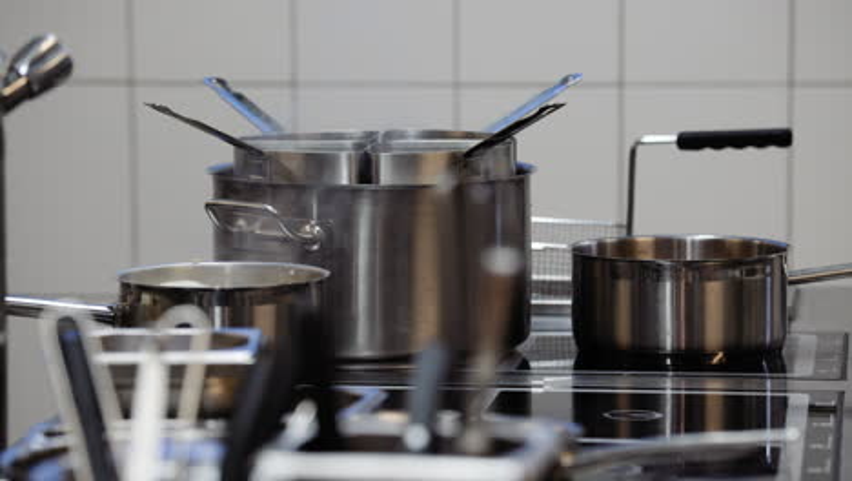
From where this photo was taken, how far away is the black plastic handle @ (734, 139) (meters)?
2.43 m
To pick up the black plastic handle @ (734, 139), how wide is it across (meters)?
0.02 m
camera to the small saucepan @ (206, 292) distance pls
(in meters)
1.80 m
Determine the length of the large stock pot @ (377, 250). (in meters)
0.31 m
